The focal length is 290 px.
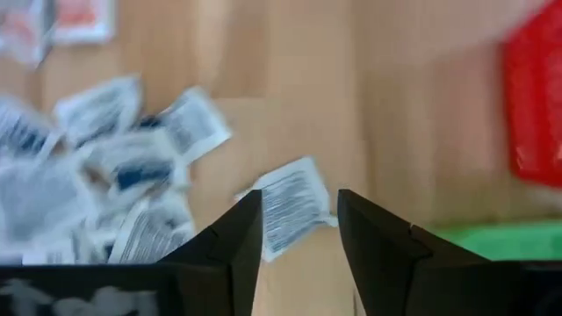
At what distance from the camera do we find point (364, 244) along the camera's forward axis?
0.089 metres

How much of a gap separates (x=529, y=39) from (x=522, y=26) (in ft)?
0.039

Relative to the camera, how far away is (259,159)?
0.557 ft

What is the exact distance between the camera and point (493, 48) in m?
0.176

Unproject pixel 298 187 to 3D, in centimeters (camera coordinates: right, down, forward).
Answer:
(1.1, 1.7, 16.8)

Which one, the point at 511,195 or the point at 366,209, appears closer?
the point at 366,209

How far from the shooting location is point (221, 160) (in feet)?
0.552

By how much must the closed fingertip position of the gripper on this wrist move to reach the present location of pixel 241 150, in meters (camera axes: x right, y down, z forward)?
(-0.032, -0.023, 0.060)

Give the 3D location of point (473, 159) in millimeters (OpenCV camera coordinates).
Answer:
(122, 1, 177)

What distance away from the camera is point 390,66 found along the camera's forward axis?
6.85 inches

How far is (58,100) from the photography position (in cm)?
16.4

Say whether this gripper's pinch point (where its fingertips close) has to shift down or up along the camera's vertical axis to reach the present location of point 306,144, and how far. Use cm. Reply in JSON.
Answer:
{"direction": "up", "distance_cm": 2.7}

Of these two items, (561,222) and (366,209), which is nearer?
(366,209)

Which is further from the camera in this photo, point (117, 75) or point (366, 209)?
point (117, 75)

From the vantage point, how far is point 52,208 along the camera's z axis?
0.156m

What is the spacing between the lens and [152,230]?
16.0 cm

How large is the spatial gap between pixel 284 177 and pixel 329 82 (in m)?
0.063

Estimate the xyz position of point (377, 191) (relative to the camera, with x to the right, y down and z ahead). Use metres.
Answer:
(0.060, 0.020, 0.176)

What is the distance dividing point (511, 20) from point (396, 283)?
0.635 feet

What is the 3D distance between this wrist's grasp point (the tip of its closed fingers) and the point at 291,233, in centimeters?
6.4

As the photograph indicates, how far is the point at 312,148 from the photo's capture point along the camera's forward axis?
17.2 cm

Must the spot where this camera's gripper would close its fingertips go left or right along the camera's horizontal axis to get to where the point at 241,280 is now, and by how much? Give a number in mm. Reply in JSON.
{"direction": "left", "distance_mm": 20}

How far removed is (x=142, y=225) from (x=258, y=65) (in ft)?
0.370

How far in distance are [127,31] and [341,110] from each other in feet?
0.441

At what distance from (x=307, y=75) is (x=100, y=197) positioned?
0.453 ft
